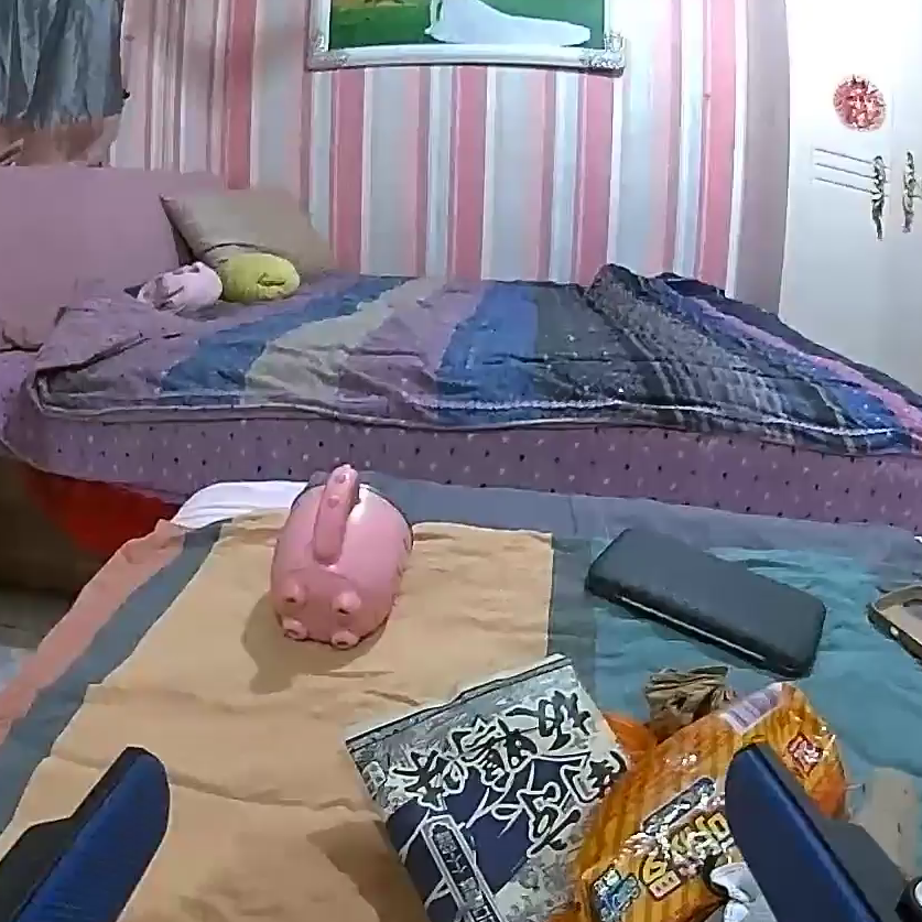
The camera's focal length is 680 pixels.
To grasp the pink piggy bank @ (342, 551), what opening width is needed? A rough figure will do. 3 inches
